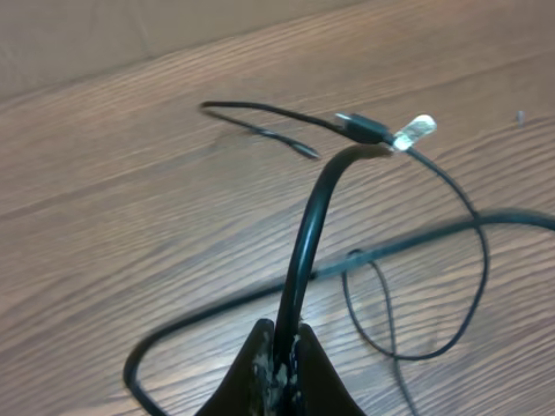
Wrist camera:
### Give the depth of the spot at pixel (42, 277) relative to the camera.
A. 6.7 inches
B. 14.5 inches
B

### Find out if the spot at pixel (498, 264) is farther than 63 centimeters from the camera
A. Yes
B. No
B

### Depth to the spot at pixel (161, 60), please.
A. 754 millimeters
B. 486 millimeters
B

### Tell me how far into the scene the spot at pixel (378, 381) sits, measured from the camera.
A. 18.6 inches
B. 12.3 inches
B

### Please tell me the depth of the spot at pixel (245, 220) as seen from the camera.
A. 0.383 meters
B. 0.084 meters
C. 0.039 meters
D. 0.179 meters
A

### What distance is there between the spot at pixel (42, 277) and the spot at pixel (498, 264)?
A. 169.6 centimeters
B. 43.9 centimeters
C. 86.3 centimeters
B

